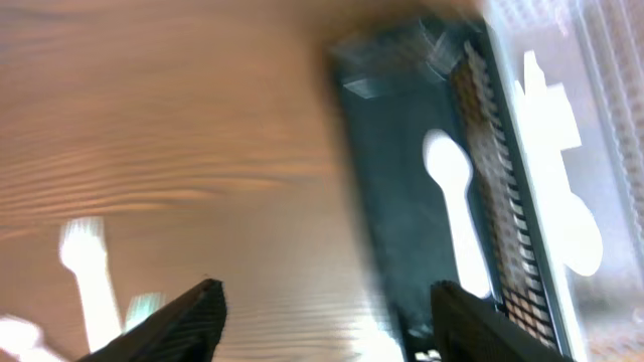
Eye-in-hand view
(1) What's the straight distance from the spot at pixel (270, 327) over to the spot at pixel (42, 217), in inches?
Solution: approx 11.1 inches
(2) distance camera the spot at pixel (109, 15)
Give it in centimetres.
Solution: It's 34.7 centimetres away.
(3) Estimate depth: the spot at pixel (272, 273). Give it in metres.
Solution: Looks like 0.336 metres.
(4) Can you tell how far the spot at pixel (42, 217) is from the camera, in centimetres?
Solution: It's 36.1 centimetres away.
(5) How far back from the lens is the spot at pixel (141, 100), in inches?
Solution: It's 13.6 inches away.
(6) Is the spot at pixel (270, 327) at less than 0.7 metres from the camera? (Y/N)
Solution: Y
